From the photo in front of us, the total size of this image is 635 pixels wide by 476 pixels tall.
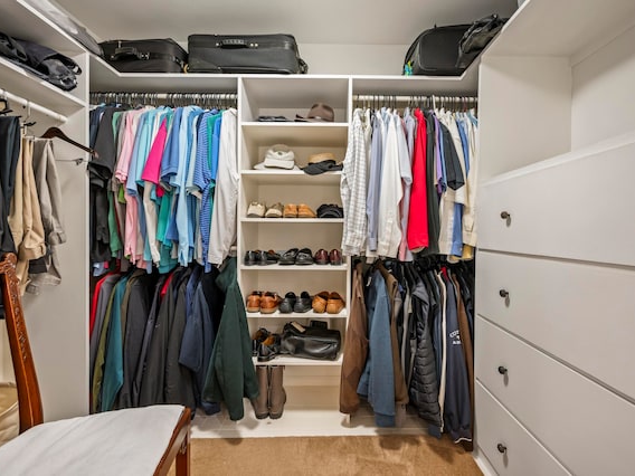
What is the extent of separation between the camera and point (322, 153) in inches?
75.3

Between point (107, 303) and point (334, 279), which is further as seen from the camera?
point (334, 279)

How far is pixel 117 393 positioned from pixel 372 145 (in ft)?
6.05

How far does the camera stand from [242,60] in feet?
5.53

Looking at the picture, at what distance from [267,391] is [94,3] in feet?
7.70

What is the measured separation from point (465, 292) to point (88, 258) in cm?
189

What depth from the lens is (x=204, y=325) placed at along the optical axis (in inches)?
65.4

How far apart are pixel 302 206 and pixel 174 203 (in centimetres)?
68

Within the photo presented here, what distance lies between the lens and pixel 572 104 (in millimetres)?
1396

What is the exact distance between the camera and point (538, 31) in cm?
122

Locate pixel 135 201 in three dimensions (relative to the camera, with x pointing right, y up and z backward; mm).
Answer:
(-935, 187, -1620)

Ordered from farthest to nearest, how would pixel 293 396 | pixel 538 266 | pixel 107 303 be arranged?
pixel 293 396 → pixel 107 303 → pixel 538 266

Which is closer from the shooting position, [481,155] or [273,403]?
[481,155]

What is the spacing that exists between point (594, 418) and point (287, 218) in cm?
145

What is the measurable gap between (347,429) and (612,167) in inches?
63.8

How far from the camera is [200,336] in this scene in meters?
1.63

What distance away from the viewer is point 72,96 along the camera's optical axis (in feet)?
4.68

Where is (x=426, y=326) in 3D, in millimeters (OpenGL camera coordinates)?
(548, -445, -1502)

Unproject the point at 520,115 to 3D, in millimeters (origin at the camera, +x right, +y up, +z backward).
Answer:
(966, 581, -1409)

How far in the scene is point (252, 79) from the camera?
1.69 m

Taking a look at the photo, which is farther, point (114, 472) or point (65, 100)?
point (65, 100)

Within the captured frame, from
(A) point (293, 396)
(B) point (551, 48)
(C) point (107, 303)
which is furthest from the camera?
(A) point (293, 396)

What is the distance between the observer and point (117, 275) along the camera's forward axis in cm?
175
